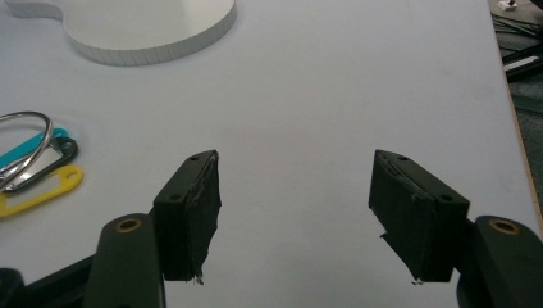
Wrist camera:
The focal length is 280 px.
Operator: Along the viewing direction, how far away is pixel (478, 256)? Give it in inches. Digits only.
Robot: 2.4
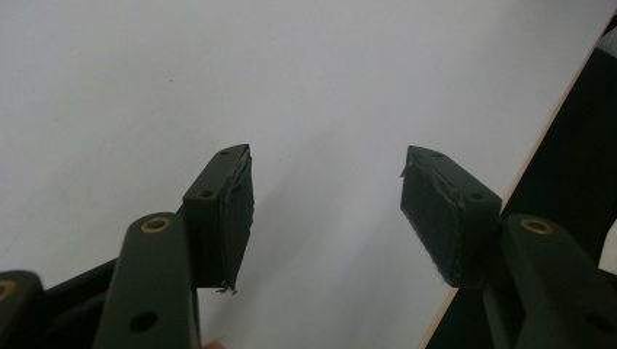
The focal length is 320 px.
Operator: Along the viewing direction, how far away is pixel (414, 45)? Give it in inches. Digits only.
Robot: 7.0
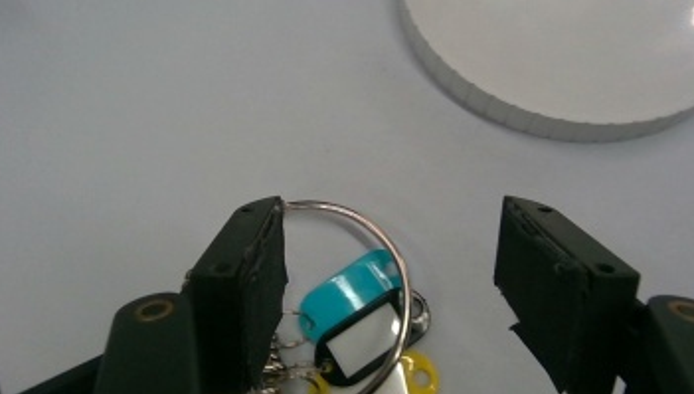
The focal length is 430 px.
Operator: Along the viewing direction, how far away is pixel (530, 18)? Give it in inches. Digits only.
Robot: 7.8
